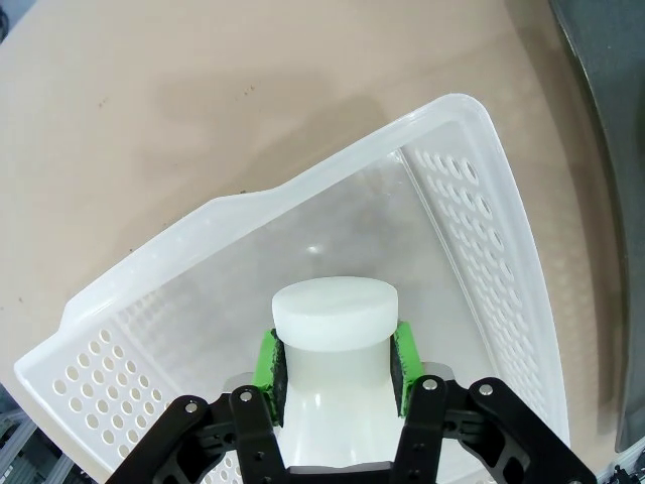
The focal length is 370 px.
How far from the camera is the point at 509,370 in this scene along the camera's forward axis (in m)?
0.189

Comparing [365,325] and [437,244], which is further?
[437,244]

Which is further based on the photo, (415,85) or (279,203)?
(415,85)

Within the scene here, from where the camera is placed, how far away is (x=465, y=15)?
0.140 meters

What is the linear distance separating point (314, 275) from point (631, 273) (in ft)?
0.720

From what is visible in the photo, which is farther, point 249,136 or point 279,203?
point 249,136

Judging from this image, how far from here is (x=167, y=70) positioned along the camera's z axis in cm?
13.7

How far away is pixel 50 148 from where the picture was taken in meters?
0.141

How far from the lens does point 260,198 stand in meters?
0.103

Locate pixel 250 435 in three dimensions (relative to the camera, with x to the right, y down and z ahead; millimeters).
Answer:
(-17, 48, 86)

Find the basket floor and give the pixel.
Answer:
(403, 232)

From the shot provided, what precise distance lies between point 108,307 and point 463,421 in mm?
125

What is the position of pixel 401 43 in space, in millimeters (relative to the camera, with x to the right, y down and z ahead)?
(39, -92, 143)

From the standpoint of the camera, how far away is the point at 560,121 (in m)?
0.159

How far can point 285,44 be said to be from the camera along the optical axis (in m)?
0.139

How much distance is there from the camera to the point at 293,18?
0.446ft

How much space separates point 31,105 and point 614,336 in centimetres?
41.5

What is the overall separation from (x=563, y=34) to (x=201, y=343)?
26.3cm
